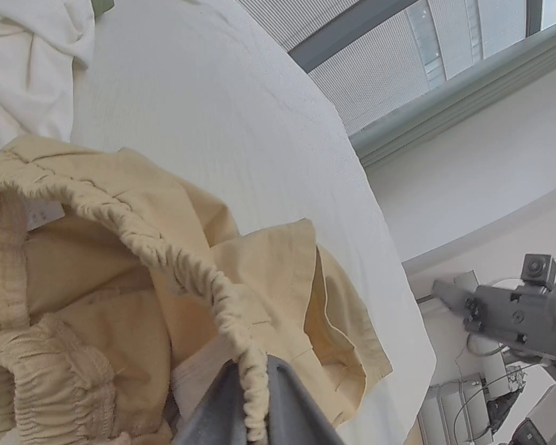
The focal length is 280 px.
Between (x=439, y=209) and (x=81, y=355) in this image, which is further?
(x=439, y=209)

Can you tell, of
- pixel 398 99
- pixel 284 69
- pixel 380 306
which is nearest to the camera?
pixel 380 306

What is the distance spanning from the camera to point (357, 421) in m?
0.318

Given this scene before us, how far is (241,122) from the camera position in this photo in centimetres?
40.0

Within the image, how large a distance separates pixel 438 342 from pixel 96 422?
2.769 m

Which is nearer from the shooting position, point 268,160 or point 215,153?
point 215,153

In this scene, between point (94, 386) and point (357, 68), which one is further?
point (357, 68)

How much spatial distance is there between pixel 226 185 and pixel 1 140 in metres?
0.219

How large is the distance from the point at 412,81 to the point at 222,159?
1.782m

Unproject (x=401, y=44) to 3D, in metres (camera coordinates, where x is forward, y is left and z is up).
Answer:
(1.323, -0.714, 0.988)

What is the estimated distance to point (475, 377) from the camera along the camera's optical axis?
1.874m

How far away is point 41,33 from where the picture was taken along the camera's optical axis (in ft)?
0.385

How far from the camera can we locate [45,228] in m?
0.109

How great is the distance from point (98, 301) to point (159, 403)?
6.1 centimetres

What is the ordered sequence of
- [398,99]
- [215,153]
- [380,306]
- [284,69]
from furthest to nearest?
[398,99], [284,69], [380,306], [215,153]

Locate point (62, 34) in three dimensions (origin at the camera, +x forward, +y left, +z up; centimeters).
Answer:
(13.8, 15.2, 13.6)

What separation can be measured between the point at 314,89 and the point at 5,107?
129.1 cm

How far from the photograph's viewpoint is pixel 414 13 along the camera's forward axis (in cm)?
115.6

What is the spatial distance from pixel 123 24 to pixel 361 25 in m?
1.300

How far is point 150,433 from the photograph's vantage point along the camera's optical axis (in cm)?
11.3

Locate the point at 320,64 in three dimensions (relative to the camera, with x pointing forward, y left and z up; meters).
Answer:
(1.325, -0.235, 0.821)

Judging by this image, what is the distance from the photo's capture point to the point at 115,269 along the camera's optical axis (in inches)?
5.17

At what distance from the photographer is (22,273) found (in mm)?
97
